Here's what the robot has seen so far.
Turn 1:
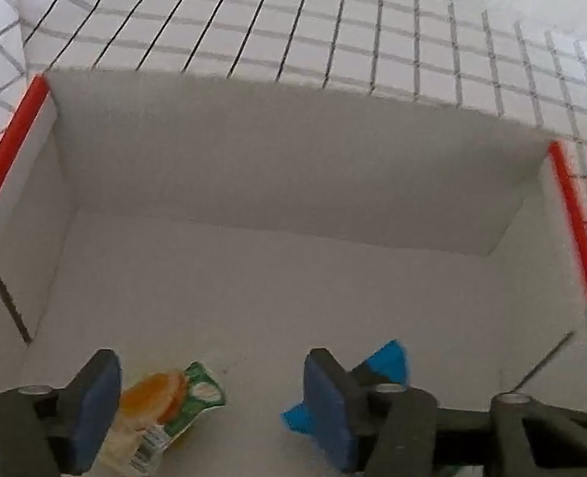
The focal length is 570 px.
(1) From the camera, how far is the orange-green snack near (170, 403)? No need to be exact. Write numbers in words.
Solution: twenty-four centimetres
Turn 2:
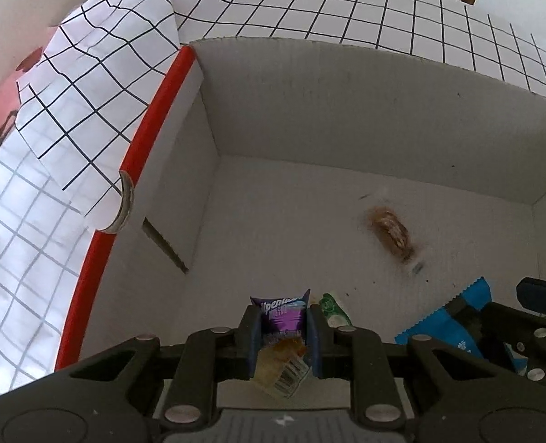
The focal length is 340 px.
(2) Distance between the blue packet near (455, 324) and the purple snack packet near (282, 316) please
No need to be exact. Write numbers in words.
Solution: eleven centimetres
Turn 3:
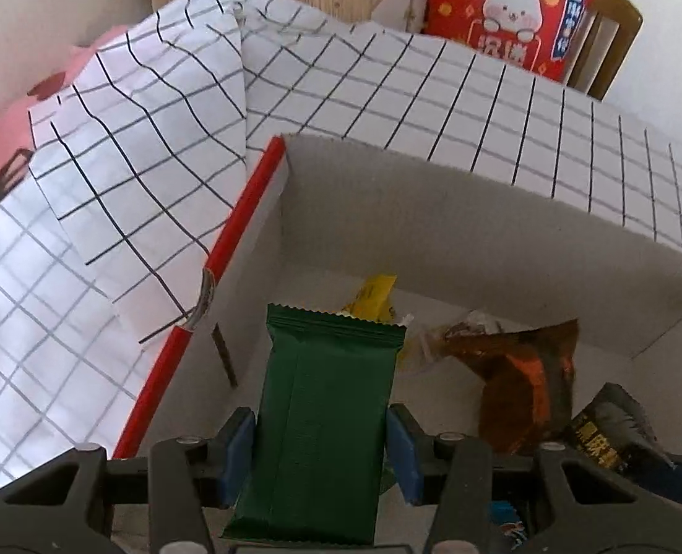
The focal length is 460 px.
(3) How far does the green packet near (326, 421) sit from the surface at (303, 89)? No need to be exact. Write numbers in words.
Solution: thirty-eight centimetres
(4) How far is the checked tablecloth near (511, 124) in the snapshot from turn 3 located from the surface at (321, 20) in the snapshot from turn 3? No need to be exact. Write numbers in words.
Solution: twenty-seven centimetres
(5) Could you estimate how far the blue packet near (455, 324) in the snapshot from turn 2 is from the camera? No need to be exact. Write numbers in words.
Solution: seventeen centimetres
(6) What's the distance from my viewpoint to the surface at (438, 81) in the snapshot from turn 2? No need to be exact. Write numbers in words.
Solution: seventeen centimetres
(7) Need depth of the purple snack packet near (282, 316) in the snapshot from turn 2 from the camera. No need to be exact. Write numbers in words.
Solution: fourteen centimetres
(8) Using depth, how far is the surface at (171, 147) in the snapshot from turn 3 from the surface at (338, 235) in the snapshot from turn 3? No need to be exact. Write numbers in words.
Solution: nineteen centimetres
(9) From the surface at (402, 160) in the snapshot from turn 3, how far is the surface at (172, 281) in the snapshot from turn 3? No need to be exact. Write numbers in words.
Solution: eighteen centimetres
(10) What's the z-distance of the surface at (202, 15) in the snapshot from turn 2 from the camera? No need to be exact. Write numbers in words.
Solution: thirty-six centimetres
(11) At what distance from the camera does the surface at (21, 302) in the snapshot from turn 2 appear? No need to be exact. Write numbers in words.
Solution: twenty-two centimetres
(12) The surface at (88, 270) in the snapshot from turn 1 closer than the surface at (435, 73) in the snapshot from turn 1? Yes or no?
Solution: yes
